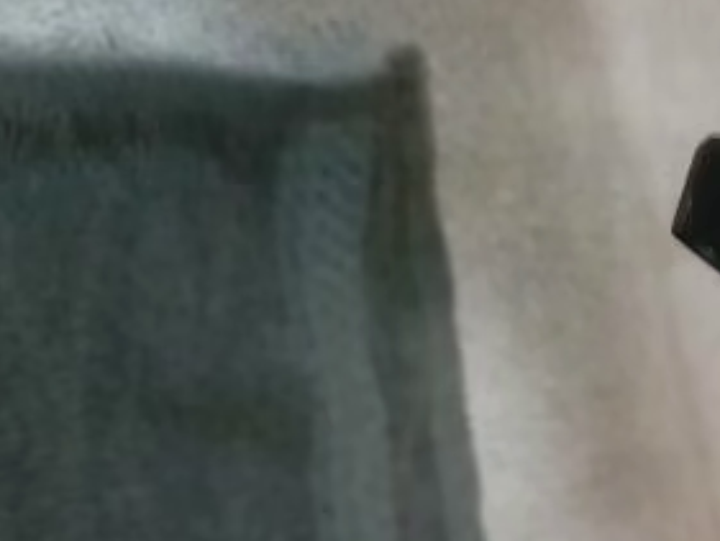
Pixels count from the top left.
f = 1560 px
(1) Depth reading at the towel at <19, 465>?
Solution: About 24.2 centimetres
(2) Tell me the distance between the camera and the point at <452, 132>.
Solution: About 38.8 centimetres
(3) In this photo, does the point at <667, 293> lie less than 33 centimetres from the point the shot was taken from? (Y/N)
Solution: N
(4) Estimate the camera's range to the point at <137, 432>.
Solution: About 26.9 centimetres
